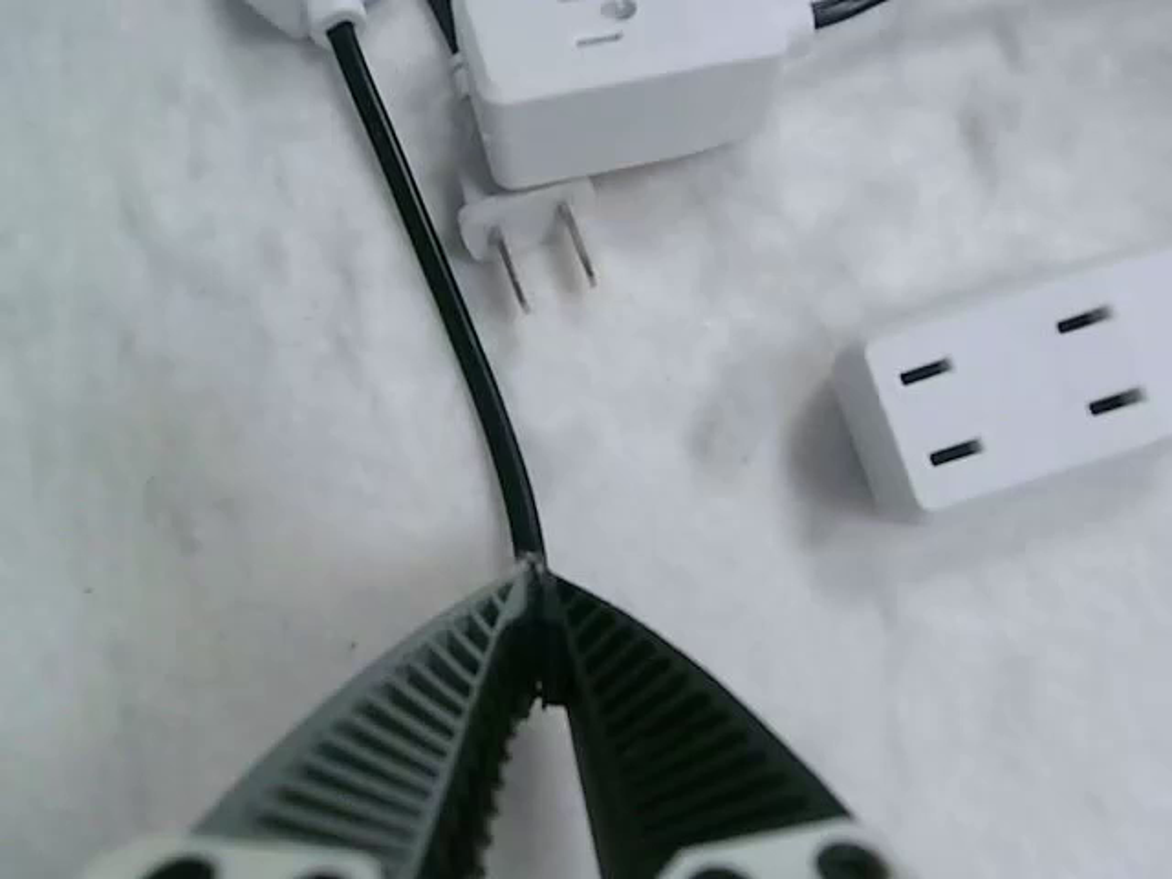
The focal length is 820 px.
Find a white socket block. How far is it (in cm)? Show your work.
Pixel: (958, 420)
Endpoints: (996, 296), (1051, 474)
Span in the image = sqrt((1051 - 996)^2 + (474 - 296)^2) = 186 px
Actual span ≈ 2.8 cm
Depth = focal length * actual span / span in the image = 820 * 2.8 / 186 = 12.3 cm
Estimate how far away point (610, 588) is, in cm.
13.9
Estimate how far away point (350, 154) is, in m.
0.164
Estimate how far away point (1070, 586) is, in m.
0.125
